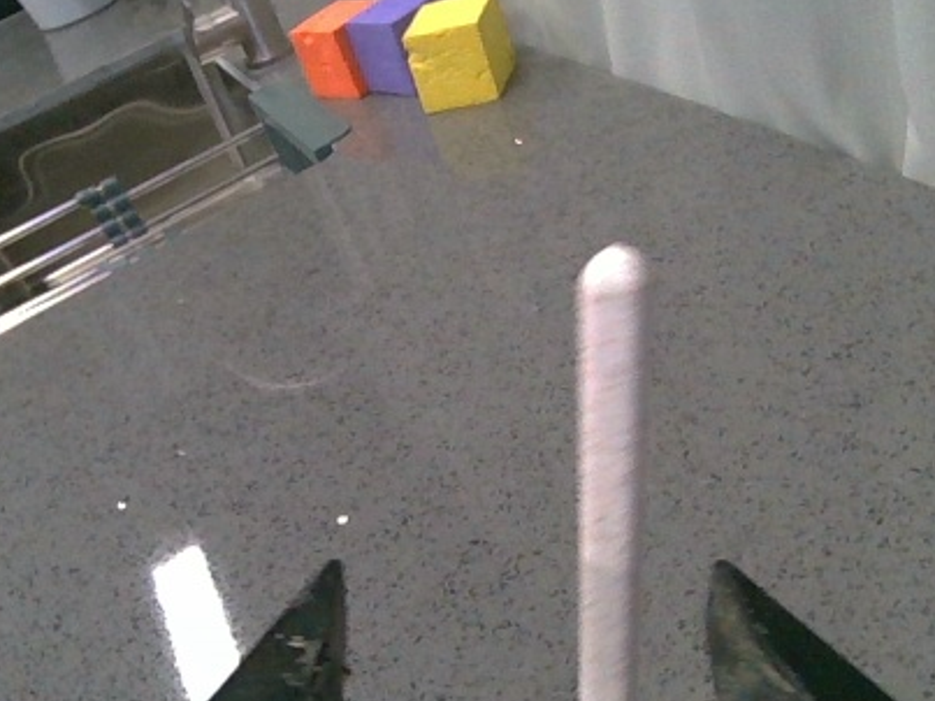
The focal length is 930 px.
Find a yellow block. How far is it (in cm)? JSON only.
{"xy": [462, 54], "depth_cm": 64.1}
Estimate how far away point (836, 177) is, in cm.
47.1
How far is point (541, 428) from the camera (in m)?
0.400
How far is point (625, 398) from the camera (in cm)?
9.1
